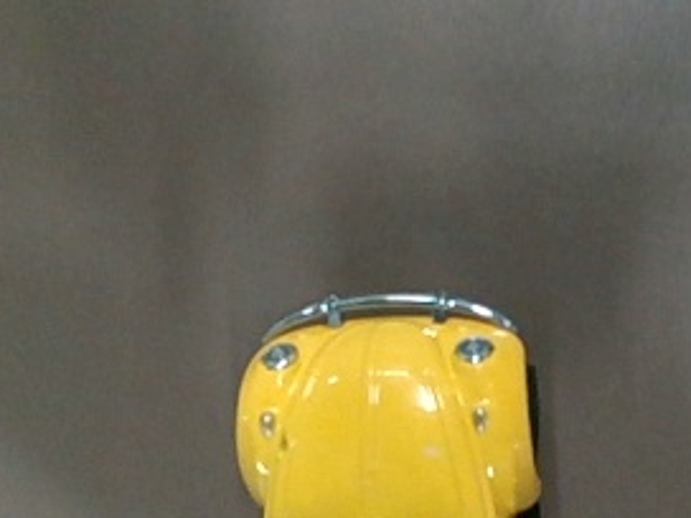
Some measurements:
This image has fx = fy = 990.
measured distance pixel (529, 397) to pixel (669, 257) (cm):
3.3
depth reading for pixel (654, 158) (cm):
15.7
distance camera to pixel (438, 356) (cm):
14.7
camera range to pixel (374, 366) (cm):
14.7
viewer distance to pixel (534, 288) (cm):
16.3
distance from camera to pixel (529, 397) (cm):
16.0
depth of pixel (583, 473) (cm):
16.2
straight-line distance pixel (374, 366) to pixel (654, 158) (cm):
5.7
